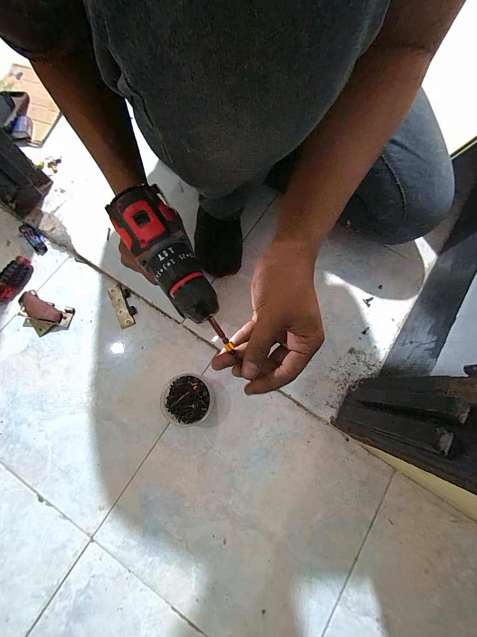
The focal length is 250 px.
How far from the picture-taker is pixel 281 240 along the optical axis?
0.825 feet

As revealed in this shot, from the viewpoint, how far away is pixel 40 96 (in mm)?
628

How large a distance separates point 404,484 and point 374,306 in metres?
0.337

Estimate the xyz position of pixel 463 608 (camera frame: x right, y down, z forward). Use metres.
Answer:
(0.375, 0.484, 0.409)

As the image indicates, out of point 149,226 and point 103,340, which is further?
point 103,340

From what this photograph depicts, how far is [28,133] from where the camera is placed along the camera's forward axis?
23.86 inches

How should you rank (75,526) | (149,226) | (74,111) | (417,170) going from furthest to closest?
(75,526)
(417,170)
(74,111)
(149,226)

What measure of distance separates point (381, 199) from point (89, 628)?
0.856 m

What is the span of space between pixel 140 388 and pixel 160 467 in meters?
0.148

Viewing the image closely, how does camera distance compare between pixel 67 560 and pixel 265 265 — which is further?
pixel 67 560

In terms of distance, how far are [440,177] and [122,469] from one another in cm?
74.7

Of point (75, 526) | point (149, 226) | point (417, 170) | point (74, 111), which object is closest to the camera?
point (149, 226)

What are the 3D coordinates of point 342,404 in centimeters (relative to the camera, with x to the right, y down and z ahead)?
(19.9, 16.5, 46.8)

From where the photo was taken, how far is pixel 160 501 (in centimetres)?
43.9

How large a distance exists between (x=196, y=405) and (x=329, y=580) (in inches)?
14.52

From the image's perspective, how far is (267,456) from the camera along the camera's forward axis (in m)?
0.459

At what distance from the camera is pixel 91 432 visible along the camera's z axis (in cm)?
46.8

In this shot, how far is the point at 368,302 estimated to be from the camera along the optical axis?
51.7 cm

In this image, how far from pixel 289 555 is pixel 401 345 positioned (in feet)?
1.383

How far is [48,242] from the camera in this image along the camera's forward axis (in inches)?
21.89

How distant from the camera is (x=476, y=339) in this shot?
309 mm

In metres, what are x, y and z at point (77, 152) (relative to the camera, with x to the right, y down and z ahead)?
(-0.397, -0.408, 0.605)

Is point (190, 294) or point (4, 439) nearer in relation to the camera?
point (190, 294)
